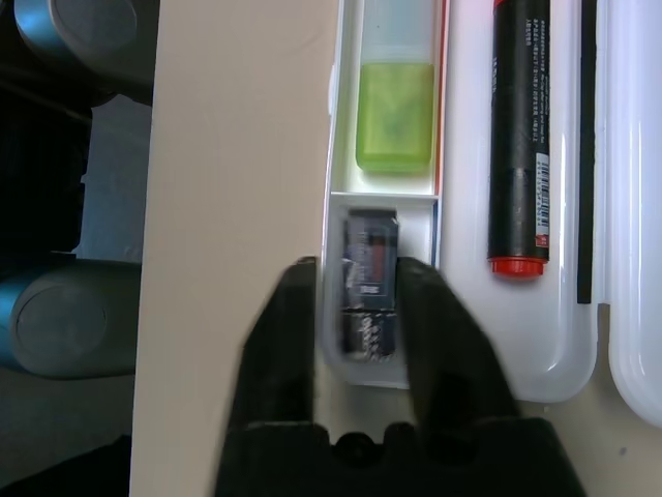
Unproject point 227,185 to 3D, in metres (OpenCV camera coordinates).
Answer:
(-0.037, -0.024, 0.155)

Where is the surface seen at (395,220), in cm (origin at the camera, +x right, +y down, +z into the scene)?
(2.3, -0.9, 13.5)

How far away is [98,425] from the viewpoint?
79.7cm

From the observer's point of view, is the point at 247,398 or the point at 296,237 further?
the point at 296,237

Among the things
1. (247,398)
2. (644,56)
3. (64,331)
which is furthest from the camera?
(64,331)

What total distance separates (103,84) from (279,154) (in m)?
0.27

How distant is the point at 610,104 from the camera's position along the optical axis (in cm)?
12.6

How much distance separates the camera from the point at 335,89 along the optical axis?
0.486 feet

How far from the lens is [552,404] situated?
132mm

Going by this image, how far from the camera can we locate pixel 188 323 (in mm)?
151

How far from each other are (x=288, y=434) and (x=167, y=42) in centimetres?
16.2

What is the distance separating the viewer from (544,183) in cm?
12.5

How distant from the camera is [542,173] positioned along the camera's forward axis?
0.12 metres

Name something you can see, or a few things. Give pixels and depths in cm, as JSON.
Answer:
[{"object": "small dark clip", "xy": [371, 243], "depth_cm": 13.3}]

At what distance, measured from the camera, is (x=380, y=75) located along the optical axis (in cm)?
13.6

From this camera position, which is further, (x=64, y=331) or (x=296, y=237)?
(x=64, y=331)

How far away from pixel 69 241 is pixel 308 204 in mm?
276
